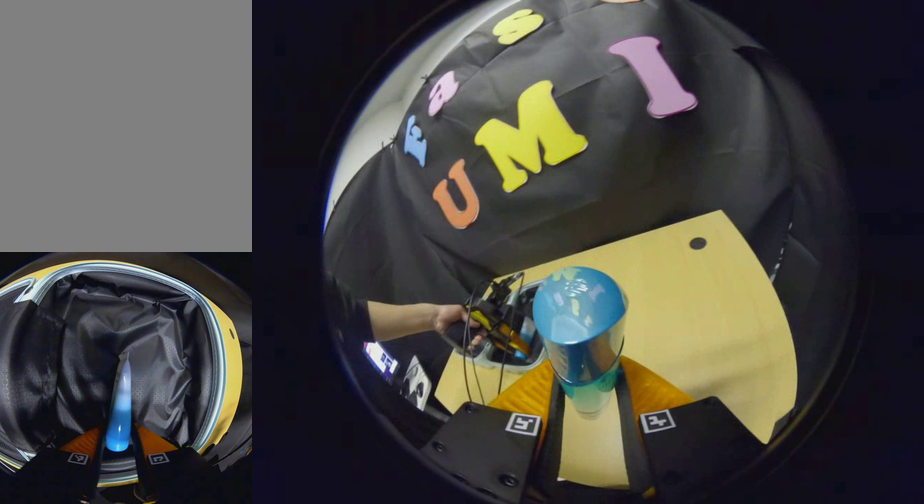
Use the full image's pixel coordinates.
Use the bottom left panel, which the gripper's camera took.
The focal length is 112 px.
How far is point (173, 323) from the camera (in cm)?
14.4
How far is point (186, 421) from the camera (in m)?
0.146
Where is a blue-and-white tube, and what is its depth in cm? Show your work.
Pixel: (122, 406)
Edge pixels: (111, 401), (131, 404)
Apparent size = √((131 - 111)² + (404 - 401)²) = 20 px
Real size ≈ 2.0 cm
Depth = focal length · real size / apparent size = 112 · 2.0 / 20 = 11.2 cm
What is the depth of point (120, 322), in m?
0.125
